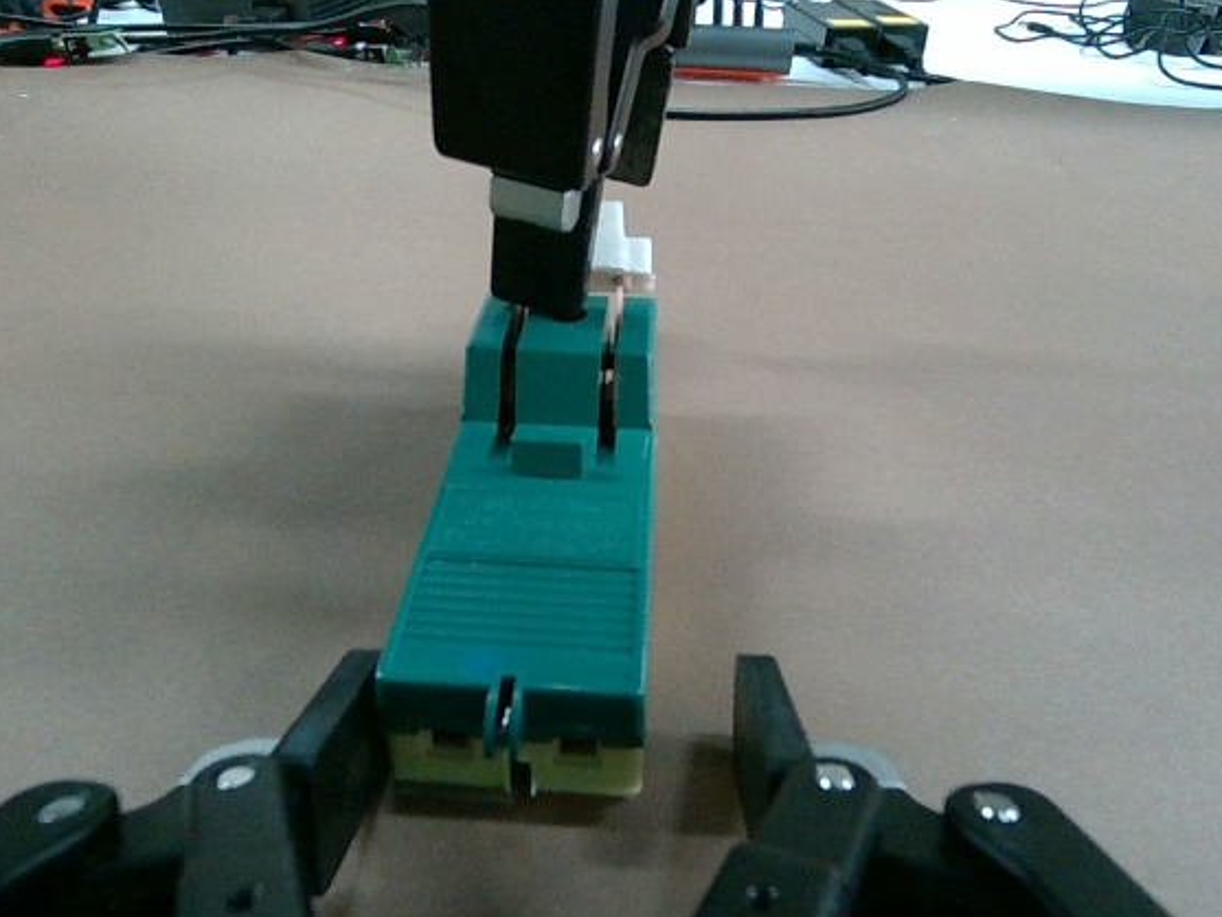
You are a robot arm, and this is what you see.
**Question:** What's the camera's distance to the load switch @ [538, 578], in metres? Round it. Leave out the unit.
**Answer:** 0.15

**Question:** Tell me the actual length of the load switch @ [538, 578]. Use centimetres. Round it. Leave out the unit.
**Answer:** 10

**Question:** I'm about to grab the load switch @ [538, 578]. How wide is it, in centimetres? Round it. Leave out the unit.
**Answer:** 4

